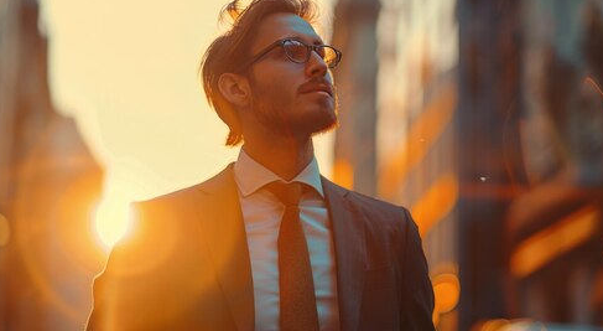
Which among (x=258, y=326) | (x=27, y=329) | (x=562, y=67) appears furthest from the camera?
(x=27, y=329)

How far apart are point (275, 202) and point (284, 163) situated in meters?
0.09

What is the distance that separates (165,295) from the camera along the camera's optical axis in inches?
122

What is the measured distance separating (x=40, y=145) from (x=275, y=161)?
68122 millimetres

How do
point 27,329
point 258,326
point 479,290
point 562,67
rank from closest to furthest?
point 258,326 → point 562,67 → point 479,290 → point 27,329

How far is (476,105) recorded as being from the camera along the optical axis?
138 ft

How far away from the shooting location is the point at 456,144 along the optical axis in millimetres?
42557

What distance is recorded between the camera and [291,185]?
326 centimetres

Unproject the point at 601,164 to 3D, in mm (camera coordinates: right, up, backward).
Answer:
(5370, 22, -25448)

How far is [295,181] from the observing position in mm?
3274

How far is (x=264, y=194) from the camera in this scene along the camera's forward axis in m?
3.31

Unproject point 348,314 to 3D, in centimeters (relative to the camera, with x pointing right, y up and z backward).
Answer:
(10, -32, -302)

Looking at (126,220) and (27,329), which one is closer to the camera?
(126,220)

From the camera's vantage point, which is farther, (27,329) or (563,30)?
(27,329)

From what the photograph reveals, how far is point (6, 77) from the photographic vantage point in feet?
177

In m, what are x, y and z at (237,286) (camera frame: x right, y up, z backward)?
(-0.14, -0.26, -3.06)

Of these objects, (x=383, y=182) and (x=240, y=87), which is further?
(x=383, y=182)

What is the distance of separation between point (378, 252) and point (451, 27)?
4023 centimetres

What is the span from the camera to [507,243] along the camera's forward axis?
3863 cm

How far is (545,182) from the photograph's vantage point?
30.5 meters

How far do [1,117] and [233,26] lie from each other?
167ft

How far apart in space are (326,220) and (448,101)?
134ft

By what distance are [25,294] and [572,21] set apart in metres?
39.1
